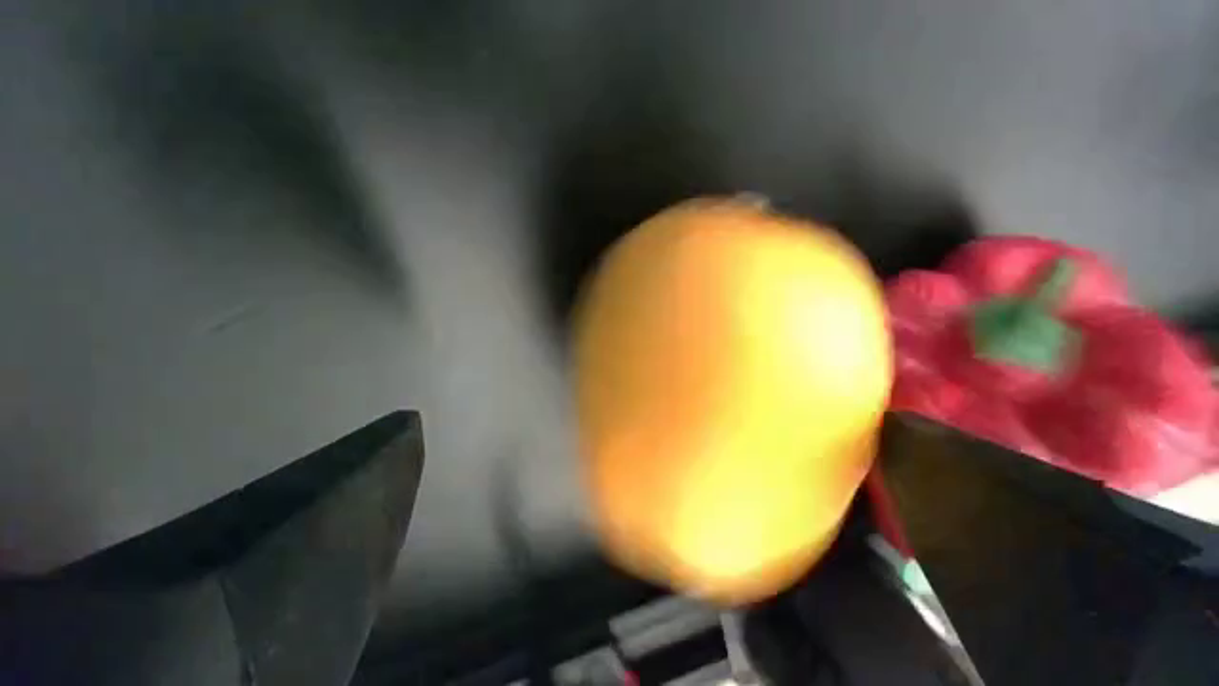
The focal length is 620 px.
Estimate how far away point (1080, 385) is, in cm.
12.3
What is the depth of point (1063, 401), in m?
0.124
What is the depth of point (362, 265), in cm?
12.6
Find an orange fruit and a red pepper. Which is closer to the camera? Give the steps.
Orange fruit: at (734, 389), depth ≈ 9.7 cm
Red pepper: at (1039, 363), depth ≈ 12.7 cm
Depths: 9.7 < 12.7
Closer: orange fruit
